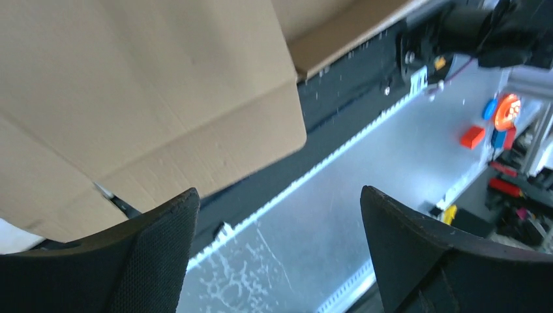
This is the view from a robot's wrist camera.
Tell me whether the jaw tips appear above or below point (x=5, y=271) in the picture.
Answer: above
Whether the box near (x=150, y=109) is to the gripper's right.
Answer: no
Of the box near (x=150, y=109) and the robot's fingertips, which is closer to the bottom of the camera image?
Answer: the robot's fingertips
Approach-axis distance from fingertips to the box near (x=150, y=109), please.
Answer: 9.3 cm
